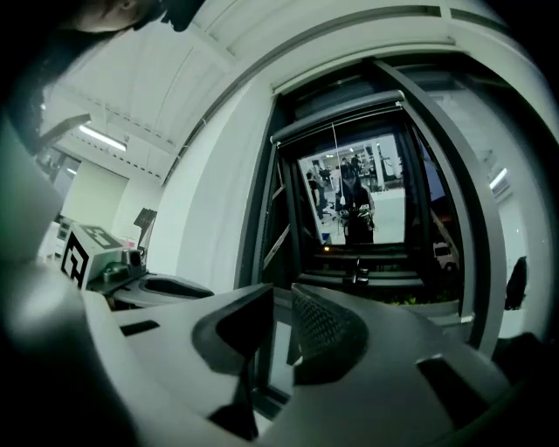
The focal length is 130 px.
range the spot at (217, 277) to the screen near (336, 123) (centimetres):
80.1
foreground pick, the screen near (336, 123) vs the spot at (203, 113):
screen near (336, 123)
the spot at (217, 277) z distance from camera (centimetres):
43.5
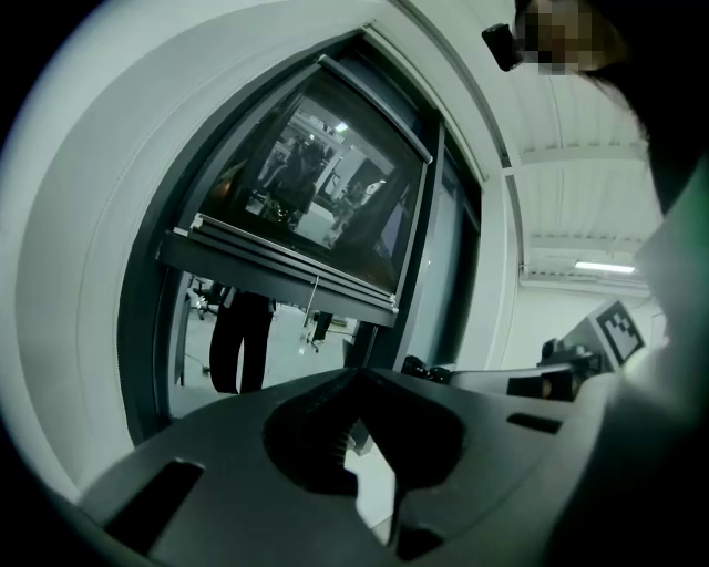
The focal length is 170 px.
range the spot at (346, 218) to the spot at (410, 359) (centimetres):
103.4
foreground pick, the spot at (248, 174) vs the spot at (410, 359):
spot at (248, 174)
the spot at (346, 218) z distance from camera (centimetres):
49.1
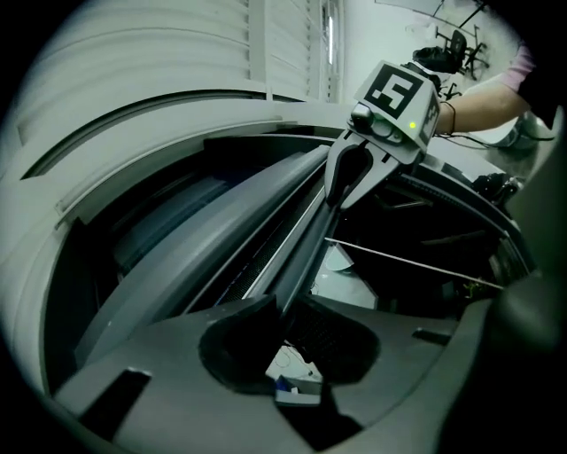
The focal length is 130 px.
range the spot at (259, 111) to the spot at (175, 290) (centimetres):
128.2
foreground pick, the bar near (306, 239) vs the spot at (191, 273):
spot at (191, 273)
the spot at (259, 111) z distance from camera (centimetres):
88.5
